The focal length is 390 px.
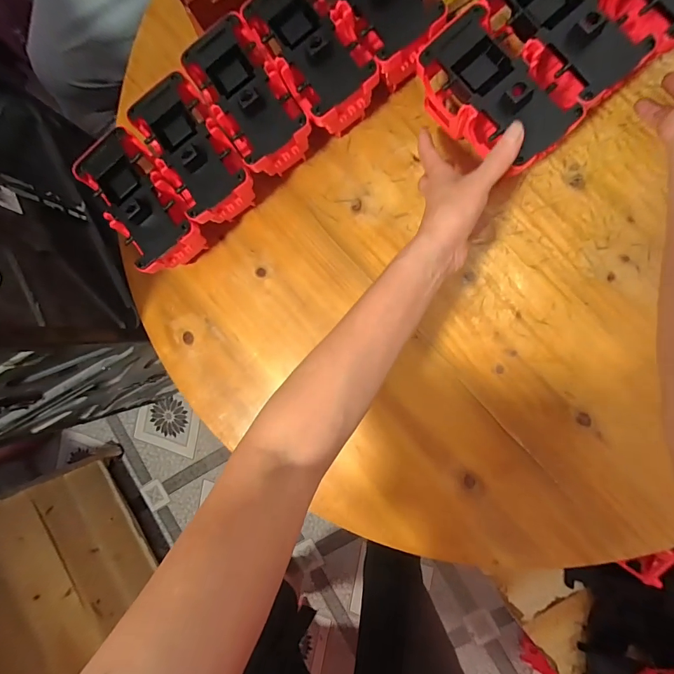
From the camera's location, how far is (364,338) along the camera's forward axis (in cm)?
29.6

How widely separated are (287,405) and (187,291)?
1.002 ft

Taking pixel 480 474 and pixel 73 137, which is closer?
pixel 480 474

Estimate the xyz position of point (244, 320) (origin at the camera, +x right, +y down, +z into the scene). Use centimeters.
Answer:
(-12.0, -2.2, 49.8)

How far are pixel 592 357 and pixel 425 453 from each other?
0.709 ft

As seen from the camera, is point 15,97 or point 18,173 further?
point 15,97

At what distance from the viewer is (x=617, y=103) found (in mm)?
426

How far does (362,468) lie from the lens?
0.473m

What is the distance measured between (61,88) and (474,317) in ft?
2.569

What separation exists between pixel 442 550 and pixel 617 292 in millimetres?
356

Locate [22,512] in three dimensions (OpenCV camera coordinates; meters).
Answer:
(-0.753, 0.419, 0.922)

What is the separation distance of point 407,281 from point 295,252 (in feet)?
0.710

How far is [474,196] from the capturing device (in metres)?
0.323

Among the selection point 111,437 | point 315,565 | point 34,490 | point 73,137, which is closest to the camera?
point 73,137

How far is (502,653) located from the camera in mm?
1117

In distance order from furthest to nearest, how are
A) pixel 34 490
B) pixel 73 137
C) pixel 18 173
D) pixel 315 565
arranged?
pixel 315 565, pixel 34 490, pixel 73 137, pixel 18 173

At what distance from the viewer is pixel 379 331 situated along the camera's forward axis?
0.990 ft

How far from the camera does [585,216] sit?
1.417 feet

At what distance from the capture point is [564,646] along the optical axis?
59.5 cm

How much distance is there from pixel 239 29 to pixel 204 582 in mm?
507

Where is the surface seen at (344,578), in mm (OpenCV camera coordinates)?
(25, 750, 1193)

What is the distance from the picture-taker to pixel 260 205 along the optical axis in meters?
0.494

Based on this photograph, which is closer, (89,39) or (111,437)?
(89,39)
